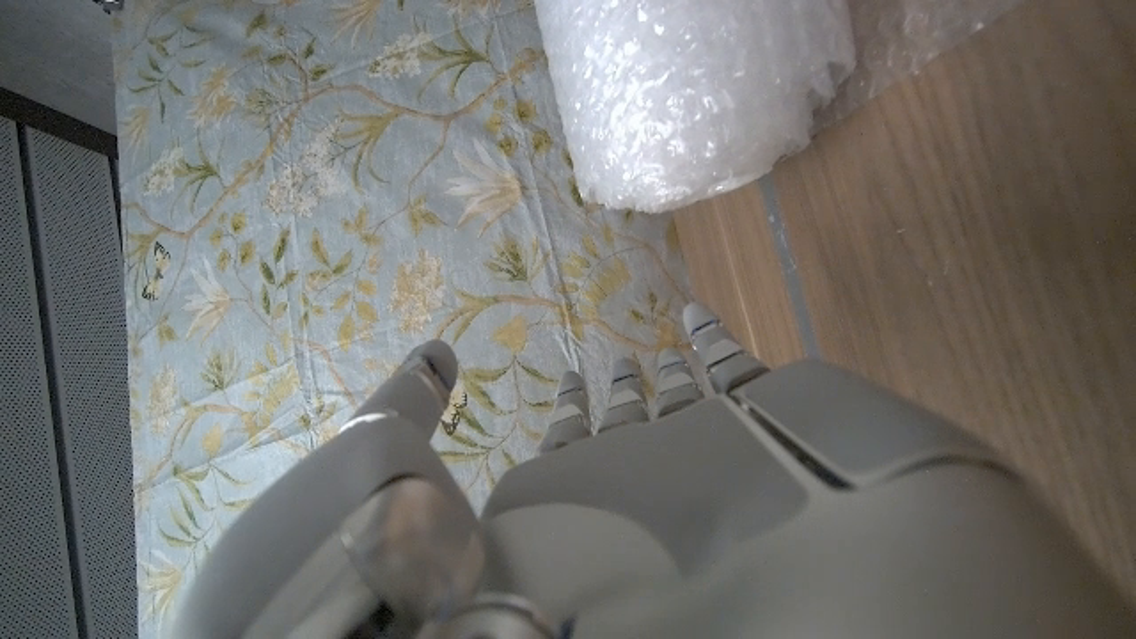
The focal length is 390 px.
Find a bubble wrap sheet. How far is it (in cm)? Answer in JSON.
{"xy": [693, 80], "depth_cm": 14.3}
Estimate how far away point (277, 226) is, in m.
0.544
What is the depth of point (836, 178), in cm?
19.1
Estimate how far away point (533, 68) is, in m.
0.540
